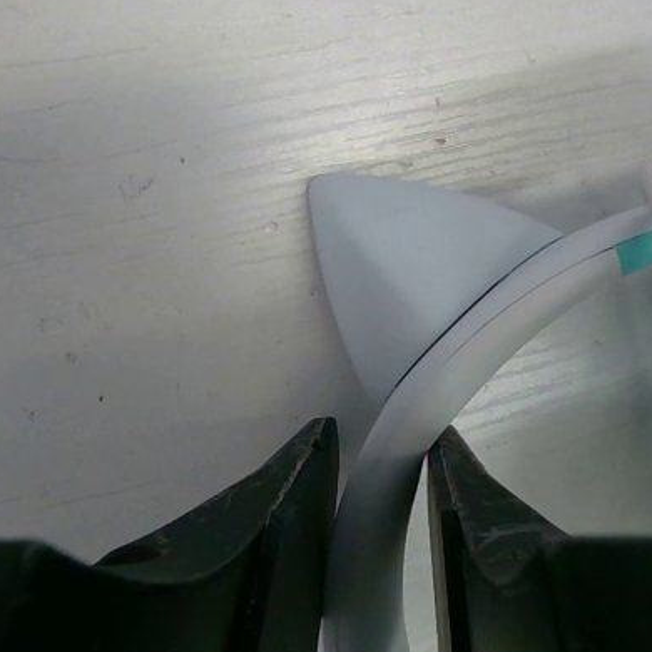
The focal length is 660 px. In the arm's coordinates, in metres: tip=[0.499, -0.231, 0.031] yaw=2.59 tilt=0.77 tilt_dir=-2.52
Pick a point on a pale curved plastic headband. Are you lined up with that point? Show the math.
Pale curved plastic headband: pixel (527, 290)
Spot straight below the gripper: (381, 436)
Error right in the image ≈ 0.025 m
Error up in the image ≈ 0.034 m
Image right, in the arm's axes = (cos(yaw), sin(yaw)) = (cos(2.59), sin(2.59)) = (-0.852, 0.524)
Image up, in the arm's axes = (-sin(yaw), cos(yaw)) = (-0.524, -0.852)
Move = error right × image right + error up × image up = 0.025 × (-0.852, 0.524) + 0.034 × (-0.524, -0.852) = (-0.039, -0.016) m
Target = tip + move = (0.499, -0.231) + (-0.039, -0.016) = (0.460, -0.247) m
Distance to move = √((-0.039)² + (-0.016)²) = 0.042 m
Lined up (within 0.02 m)? 0.042 ≥ 0.02, so no
